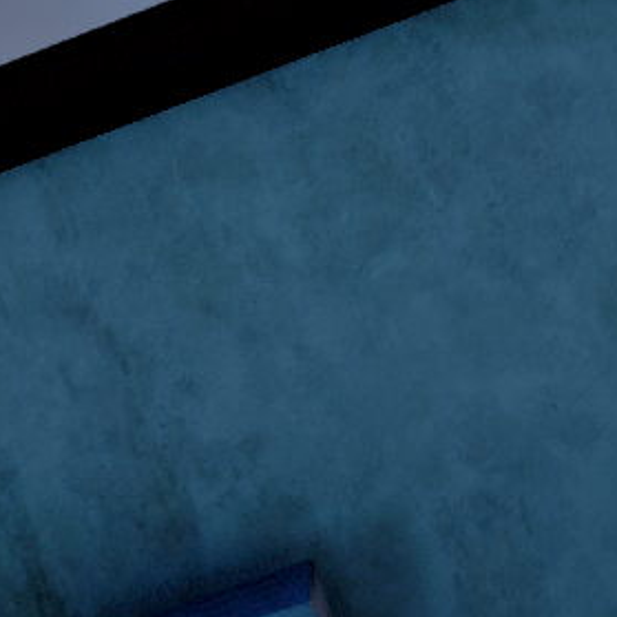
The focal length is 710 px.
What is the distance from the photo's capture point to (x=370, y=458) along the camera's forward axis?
2179 mm

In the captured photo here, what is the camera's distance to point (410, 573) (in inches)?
84.6

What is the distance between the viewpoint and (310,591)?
5.97ft

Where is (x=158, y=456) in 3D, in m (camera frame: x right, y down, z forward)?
(-0.48, 0.48, 2.20)

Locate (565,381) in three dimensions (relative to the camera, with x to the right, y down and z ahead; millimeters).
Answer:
(796, 234, 2182)

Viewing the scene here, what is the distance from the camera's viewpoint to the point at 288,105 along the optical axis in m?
2.27

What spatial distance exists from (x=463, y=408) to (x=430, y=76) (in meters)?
1.02

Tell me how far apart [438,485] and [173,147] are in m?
1.34

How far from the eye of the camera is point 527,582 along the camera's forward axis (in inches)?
84.1

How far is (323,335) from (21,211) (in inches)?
40.4

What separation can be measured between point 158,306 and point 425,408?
90 cm

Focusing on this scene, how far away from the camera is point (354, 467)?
2.18m

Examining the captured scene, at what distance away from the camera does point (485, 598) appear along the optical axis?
2137 millimetres

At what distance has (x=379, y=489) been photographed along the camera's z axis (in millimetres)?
2172

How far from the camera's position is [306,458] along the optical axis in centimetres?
219

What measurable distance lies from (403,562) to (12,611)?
1.26m

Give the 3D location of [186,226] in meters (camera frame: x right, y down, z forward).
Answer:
(-0.38, -0.24, 2.25)

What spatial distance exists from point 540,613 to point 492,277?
1.07m
